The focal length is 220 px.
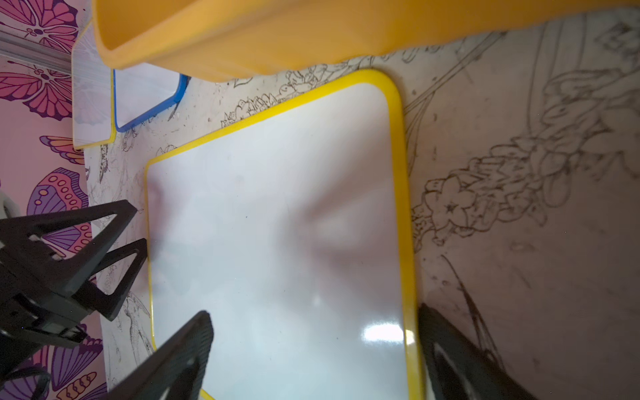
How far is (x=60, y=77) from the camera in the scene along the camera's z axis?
530 millimetres

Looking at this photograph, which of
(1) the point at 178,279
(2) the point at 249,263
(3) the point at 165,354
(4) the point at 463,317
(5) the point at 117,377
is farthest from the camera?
(5) the point at 117,377

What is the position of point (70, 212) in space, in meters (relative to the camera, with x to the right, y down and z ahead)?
(-0.200, 0.009, 0.175)

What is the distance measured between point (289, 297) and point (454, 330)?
0.093 meters

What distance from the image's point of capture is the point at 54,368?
420 mm

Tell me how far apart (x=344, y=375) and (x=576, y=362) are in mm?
93

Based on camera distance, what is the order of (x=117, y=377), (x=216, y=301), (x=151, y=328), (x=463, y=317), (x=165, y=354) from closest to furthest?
1. (x=165, y=354)
2. (x=463, y=317)
3. (x=216, y=301)
4. (x=151, y=328)
5. (x=117, y=377)

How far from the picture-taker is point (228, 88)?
0.175 metres

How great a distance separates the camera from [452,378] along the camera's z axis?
8.3cm

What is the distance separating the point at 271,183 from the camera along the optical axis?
15.0 cm

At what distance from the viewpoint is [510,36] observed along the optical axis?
0.081m

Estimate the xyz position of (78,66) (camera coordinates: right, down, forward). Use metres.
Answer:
(-0.515, -0.266, 0.460)

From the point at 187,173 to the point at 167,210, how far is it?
59 mm

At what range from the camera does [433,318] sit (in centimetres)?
8.8

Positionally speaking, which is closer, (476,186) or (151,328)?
(476,186)

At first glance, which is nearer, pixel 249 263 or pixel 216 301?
pixel 249 263

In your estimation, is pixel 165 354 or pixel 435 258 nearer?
pixel 165 354

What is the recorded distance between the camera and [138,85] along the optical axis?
27.7 cm

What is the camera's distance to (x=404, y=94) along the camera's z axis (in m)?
0.102

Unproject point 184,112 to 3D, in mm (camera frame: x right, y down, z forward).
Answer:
(-134, -80, 217)

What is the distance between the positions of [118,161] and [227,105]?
0.289 meters

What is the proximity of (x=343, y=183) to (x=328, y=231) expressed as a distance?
27mm

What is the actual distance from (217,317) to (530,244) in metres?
0.212
